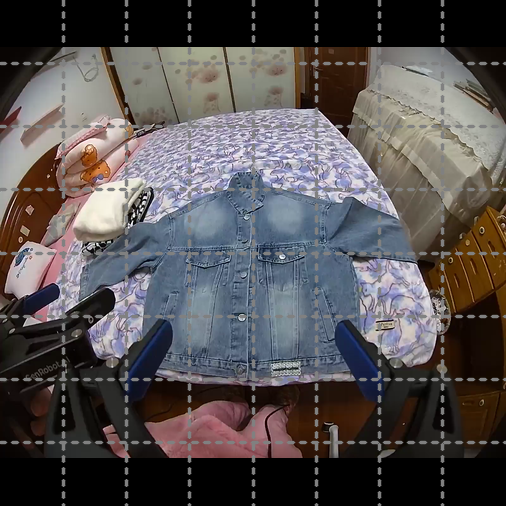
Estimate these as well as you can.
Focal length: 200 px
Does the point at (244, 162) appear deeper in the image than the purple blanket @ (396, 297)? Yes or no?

yes

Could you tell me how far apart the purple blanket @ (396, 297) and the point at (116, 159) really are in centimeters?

175.7

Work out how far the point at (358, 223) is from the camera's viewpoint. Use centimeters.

52.2

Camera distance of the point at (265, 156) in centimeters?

78.5

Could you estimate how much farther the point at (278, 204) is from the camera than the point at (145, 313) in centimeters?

14.8

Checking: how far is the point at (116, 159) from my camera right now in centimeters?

101.7

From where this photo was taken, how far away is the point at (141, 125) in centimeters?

179.3

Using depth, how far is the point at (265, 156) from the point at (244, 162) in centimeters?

10.7

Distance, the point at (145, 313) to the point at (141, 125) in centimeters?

272.5

